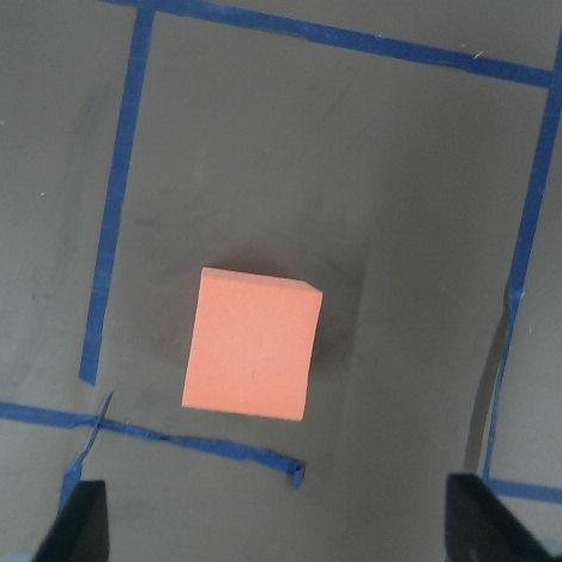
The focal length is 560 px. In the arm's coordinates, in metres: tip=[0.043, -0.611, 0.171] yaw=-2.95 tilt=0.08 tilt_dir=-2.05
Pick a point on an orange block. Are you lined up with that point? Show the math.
Orange block: pixel (257, 320)
Where the gripper would land: (246, 398)
Offset right in the picture ≈ 0.005 m
Offset up in the picture ≈ 0.039 m
Picture right, in the arm's axes = (cos(yaw), sin(yaw)) = (cos(-2.95), sin(-2.95)) = (-0.982, -0.190)
Picture up, in the arm's axes = (-sin(yaw), cos(yaw)) = (0.190, -0.982)
Move = offset right * picture right + offset up * picture up = 0.005 * (-0.982, -0.190) + 0.039 * (0.190, -0.982) = (0.002, -0.039) m
Goal = tip + move = (0.043, -0.611) + (0.002, -0.039) = (0.045, -0.650) m
Distance to move = sqrt(0.002^2 + (-0.039)^2) = 0.039 m
Lined up (within 0.02 m)? 0.039 >= 0.02, so no
